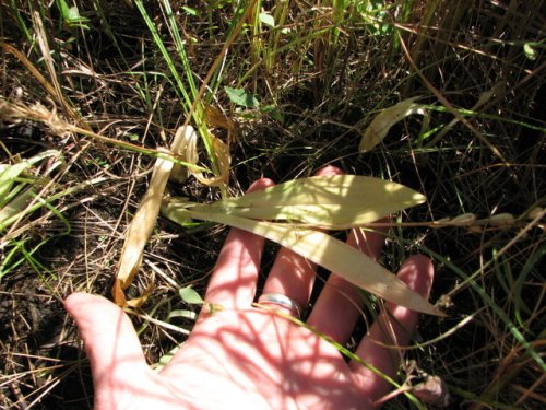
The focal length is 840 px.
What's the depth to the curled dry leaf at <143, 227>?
It's roughly 0.446 m from the lens.

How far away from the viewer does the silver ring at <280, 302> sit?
Looks like 0.436 m.

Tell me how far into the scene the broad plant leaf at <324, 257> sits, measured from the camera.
Somewhere near 0.424 m.

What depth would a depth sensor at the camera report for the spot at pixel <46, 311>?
The camera is 0.450 m from the spot at pixel <46, 311>.

